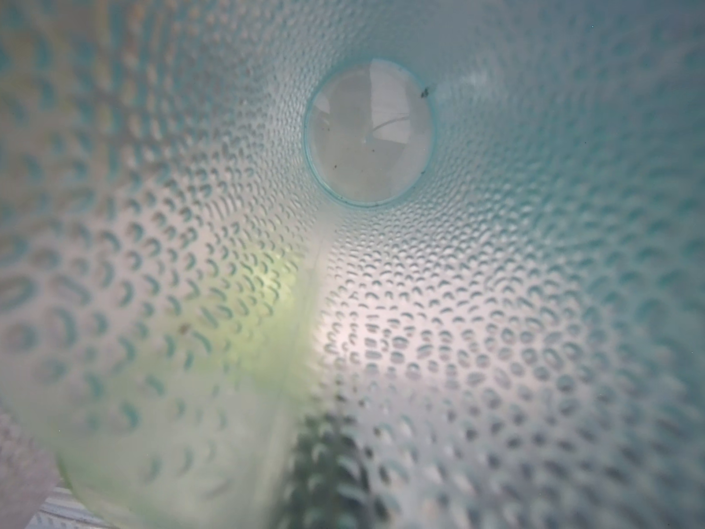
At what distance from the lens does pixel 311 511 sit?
57 mm

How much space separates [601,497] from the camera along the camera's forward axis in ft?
0.166

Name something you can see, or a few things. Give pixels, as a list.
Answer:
- teal dimpled tumbler (368,132)

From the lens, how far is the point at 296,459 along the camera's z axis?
63mm

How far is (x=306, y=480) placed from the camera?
0.061 meters

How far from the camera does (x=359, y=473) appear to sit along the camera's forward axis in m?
0.064

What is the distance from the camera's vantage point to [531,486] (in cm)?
5.7

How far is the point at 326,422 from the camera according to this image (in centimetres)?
6.7

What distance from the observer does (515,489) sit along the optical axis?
0.058 meters
